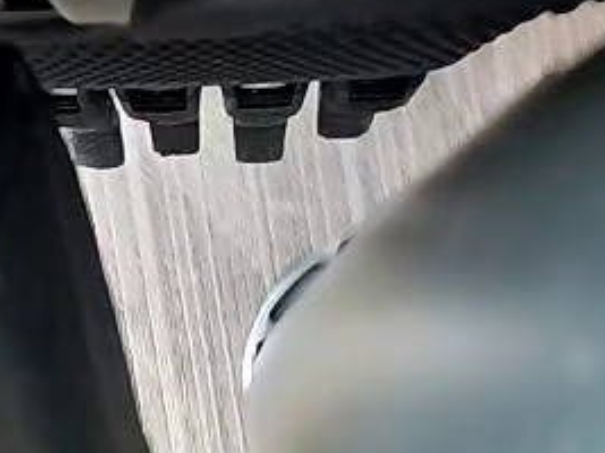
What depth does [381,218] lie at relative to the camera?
0.09 m

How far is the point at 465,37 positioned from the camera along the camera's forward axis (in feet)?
0.25

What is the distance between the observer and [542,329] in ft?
0.24

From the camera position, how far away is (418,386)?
8.0 cm

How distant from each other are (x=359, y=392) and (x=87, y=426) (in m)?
0.04

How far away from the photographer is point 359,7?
0.215 ft

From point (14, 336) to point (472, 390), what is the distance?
0.160 ft

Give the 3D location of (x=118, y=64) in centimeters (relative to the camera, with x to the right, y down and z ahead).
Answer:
(-2.3, -2.0, 8.4)

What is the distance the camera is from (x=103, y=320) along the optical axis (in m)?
0.07

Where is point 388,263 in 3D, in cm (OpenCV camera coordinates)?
(1.0, 0.5, 8.5)

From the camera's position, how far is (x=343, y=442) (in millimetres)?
82

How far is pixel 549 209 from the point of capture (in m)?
0.08

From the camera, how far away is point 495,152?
84 millimetres

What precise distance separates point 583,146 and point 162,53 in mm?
47

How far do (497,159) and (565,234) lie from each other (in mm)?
13

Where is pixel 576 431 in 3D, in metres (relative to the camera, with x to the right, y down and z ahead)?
(0.025, 0.019, 0.066)
